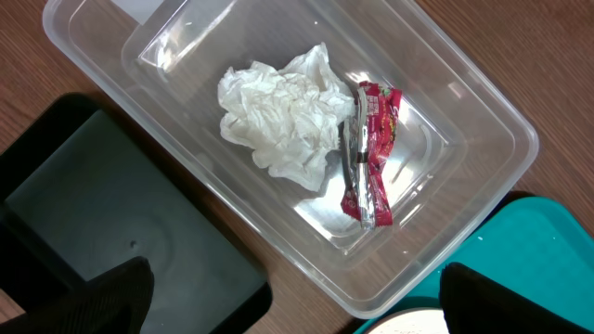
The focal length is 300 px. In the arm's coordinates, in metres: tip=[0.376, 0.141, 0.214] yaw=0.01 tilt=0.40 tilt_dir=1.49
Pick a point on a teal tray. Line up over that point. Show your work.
Teal tray: pixel (529, 250)
Where the gripper would land: (290, 187)
Error right in the image ≈ 0.260 m
Error up in the image ≈ -0.068 m
Image right, in the arm's axes = (cos(yaw), sin(yaw)) = (cos(0.01), sin(0.01)) = (1.000, 0.010)
Image up, in the arm's axes = (-sin(yaw), cos(yaw)) = (-0.010, 1.000)
Move = error right × image right + error up × image up = 0.260 × (1.000, 0.010) + (-0.068) × (-0.010, 1.000) = (0.261, -0.065) m
New position = tip + move = (0.376, 0.141) + (0.261, -0.065) = (0.637, 0.076) m
Length of the move = √(0.261² + (-0.065)²) = 0.269 m
Already lined up (within 0.02 m)? 0.269 ≥ 0.02, so no
